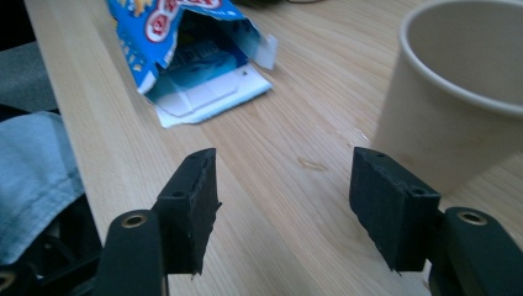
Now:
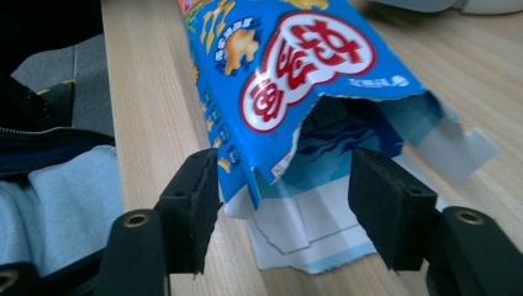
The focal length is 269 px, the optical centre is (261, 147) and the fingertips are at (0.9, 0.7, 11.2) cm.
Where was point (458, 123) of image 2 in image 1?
[263, 34]
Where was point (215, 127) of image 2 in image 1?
[130, 50]
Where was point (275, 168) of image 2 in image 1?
[165, 57]
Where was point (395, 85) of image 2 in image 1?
[228, 14]
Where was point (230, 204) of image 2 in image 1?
[141, 86]
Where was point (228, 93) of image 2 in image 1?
[137, 26]
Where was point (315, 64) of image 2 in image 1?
[183, 0]
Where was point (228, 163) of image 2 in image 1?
[139, 66]
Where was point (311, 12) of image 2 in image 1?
out of view
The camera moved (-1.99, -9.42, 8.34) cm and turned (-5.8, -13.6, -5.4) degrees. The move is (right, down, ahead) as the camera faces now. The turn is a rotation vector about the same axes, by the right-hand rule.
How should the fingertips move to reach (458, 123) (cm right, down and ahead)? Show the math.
In image 1: (263, 34)
Lens distortion: small
Without the rotation = (263, 34) rotated by (5.8, 13.6, 5.4) degrees = (343, -1)
Disparity in y = -1 - 123 = -124 px
Pixels from centre = -1 - 147 = -148 px
Depth = (focal length × move down - pixels from centre × move ahead) / disparity = (269 × (-9.42) - (-148) × 8.34) / (-124) = (-2533.98 - (-1234.32)) / (-124) = -1299.66 / (-124) = 10.5 cm
Right of the camera = (x - centre x) × depth / focal length = (458 - 261) × 10.5 / 269 = 7.7 cm
Down from the camera = (y - centre y) × depth / focal length = (123 - 147) × 10.5 / 269 = -0.9 cm
Offset = (right, down, depth) - fingertips = (7.7, -0.9, 10.5) - (0.9, 0.7, 11.2) = (6.8, -1.6, -0.7) cm
Between the fingers? no
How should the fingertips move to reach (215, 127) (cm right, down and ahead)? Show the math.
In image 1: (130, 50)
Lens distortion: small
Without the rotation = (130, 50) rotated by (5.8, 13.6, 5.4) degrees = (208, 18)
Disparity in y = 18 - 127 = -109 px
Pixels from centre = 18 - 147 = -129 px
Depth = (focal length × move down - pixels from centre × move ahead) / disparity = (269 × (-9.42) - (-129) × 8.34) / (-109) = (-2533.98 - (-1075.86)) / (-109) = -1458.12 / (-109) = 13.4 cm
Right of the camera = (x - centre x) × depth / focal length = (215 - 261) × 13.4 / 269 = -2.3 cm
Down from the camera = (y - centre y) × depth / focal length = (127 - 147) × 13.4 / 269 = -1.0 cm
Offset = (right, down, depth) - fingertips = (-2.3, -1.0, 13.4) - (0.9, 0.7, 11.2) = (-3.2, -1.7, 2.2) cm
Between the fingers? no
